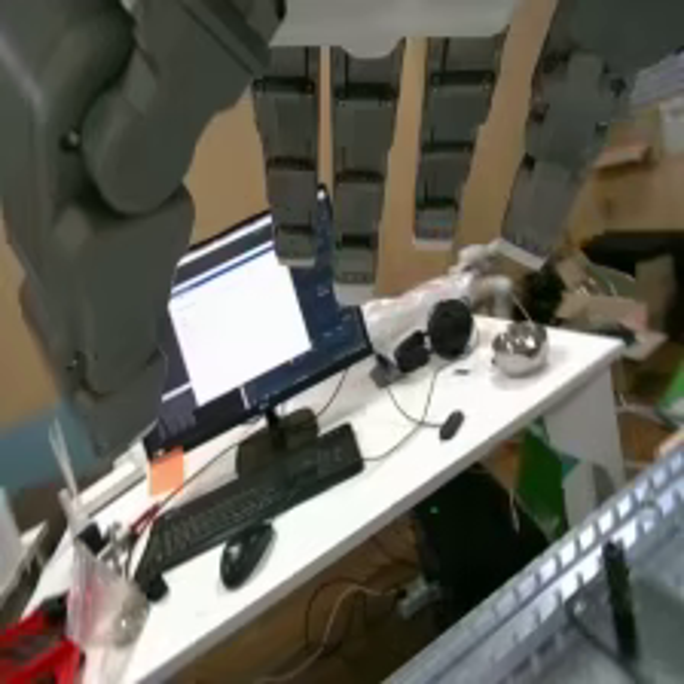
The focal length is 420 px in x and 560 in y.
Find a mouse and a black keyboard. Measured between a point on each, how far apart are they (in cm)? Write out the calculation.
Mouse: at (239, 557), depth: about 66.5 cm
Black keyboard: at (218, 517), depth: about 81.6 cm
Difference across the image: about 8.0 cm
Depth difference = 81.6 - 66.5 = 15.1 cm
Straight-line distance = sqrt(difference across the image^2 + depth difference^2) = sqrt(8.0^2 + 15.1^2) = 17.1 cm
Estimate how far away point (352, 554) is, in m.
1.79
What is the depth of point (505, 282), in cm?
277.9
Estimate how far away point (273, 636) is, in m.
1.62
